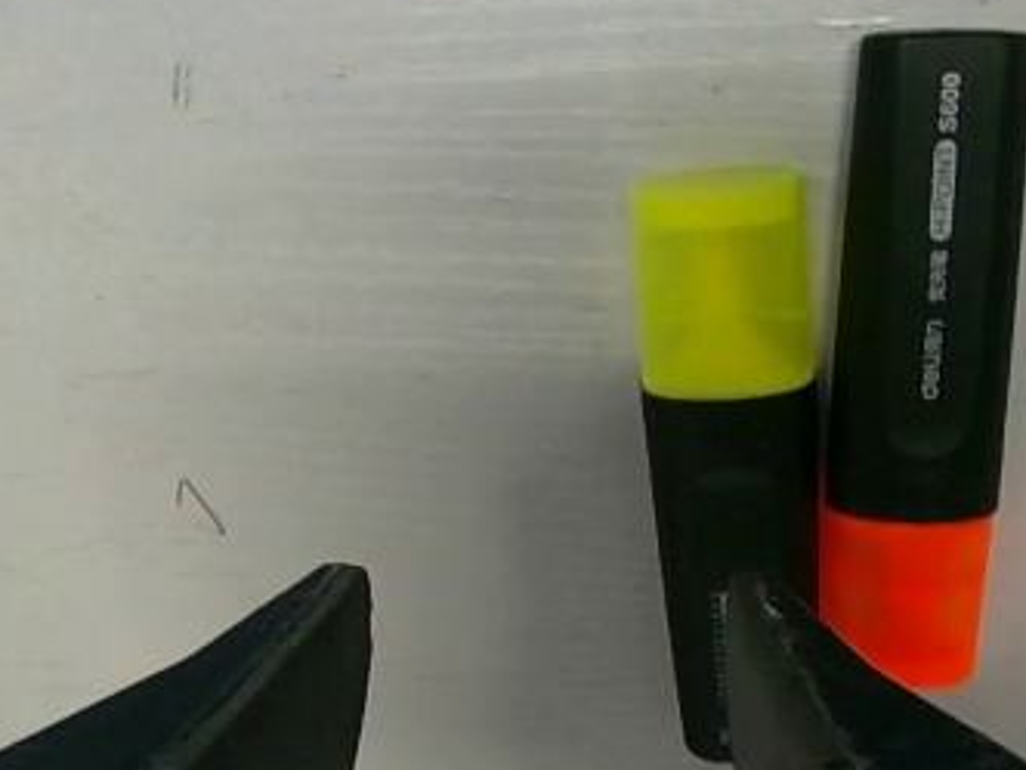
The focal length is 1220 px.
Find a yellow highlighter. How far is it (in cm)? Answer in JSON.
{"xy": [721, 233], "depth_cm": 17.7}
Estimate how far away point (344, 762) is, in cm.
13.8
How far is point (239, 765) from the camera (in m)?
0.097
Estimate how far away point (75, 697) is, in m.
0.240
